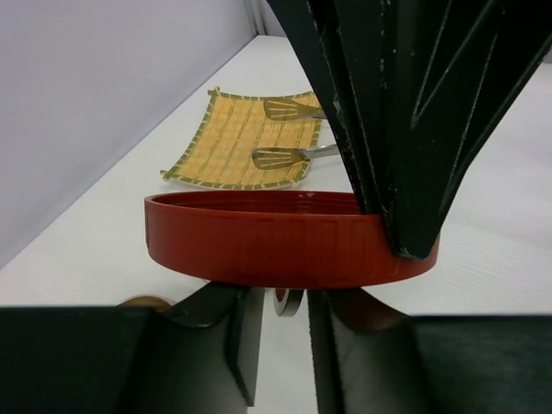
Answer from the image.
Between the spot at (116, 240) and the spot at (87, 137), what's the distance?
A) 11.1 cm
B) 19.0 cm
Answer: B
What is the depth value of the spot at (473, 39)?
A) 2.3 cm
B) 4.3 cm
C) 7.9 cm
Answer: C
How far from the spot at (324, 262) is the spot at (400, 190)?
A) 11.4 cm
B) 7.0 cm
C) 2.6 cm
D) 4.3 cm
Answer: C
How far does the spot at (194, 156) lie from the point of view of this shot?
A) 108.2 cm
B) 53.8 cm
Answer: B
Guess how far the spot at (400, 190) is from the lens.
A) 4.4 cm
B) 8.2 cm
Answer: B
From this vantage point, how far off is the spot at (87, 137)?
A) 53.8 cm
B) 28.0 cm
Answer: A
